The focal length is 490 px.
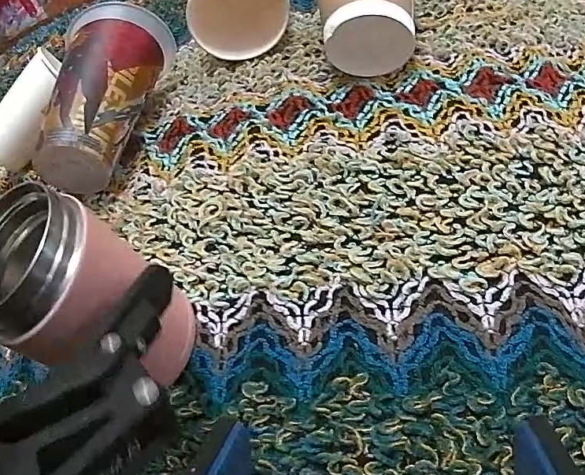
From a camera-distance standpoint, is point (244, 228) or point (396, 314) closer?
point (396, 314)

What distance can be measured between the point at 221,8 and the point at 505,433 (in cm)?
30.8

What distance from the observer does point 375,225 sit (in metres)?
0.23

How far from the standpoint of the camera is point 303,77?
1.028 feet

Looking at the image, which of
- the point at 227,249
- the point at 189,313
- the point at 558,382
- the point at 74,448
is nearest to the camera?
the point at 74,448

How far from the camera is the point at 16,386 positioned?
0.26 m

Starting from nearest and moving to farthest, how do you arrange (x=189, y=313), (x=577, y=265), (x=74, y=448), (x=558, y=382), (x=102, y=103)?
1. (x=74, y=448)
2. (x=558, y=382)
3. (x=577, y=265)
4. (x=189, y=313)
5. (x=102, y=103)

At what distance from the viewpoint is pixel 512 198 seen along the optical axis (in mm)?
216

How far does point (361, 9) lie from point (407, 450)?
22.3 cm

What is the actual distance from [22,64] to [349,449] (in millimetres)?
598

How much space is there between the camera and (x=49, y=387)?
0.13m

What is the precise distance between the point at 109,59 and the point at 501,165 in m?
0.25

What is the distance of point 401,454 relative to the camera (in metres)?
0.17

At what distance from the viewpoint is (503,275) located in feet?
0.65

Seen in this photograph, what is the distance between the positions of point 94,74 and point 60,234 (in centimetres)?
16.4

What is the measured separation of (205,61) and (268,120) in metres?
0.11

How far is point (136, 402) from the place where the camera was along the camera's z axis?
12.6 centimetres

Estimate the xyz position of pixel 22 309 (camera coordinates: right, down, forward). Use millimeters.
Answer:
(-97, 22, 153)

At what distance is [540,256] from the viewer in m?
0.19

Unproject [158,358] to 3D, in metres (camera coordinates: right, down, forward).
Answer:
(-0.061, 0.052, 0.206)

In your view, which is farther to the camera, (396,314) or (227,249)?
(227,249)

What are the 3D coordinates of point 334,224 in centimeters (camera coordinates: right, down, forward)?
(2.0, -0.6, 23.6)

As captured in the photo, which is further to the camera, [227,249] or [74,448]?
[227,249]
